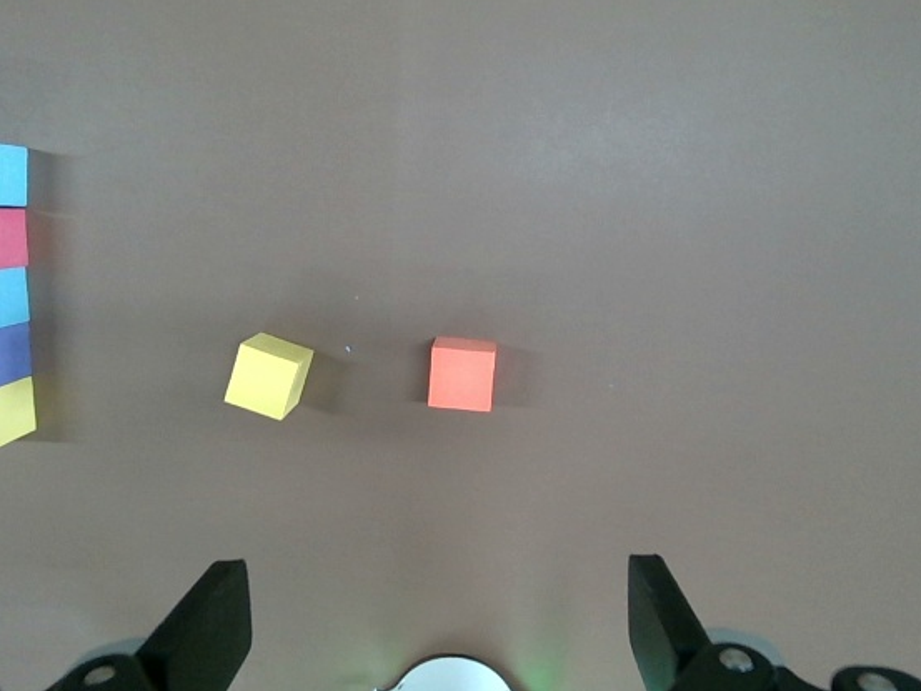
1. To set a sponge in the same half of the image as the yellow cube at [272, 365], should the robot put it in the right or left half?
left
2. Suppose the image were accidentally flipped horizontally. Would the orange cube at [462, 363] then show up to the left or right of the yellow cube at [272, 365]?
left
